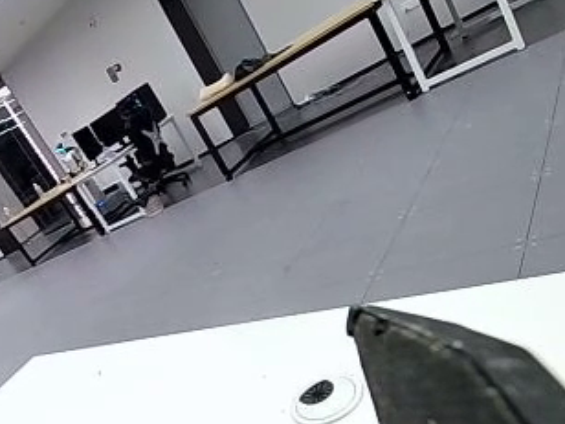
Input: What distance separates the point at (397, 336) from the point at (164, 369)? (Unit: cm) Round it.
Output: Best guess: 55 cm.
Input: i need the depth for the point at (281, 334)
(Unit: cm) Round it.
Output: Estimated at 54 cm.
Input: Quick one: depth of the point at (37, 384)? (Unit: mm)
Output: About 760 mm.
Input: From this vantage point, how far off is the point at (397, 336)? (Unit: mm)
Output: Close to 88 mm.
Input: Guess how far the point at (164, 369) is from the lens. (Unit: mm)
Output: Around 598 mm.
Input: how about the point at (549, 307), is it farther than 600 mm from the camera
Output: No.
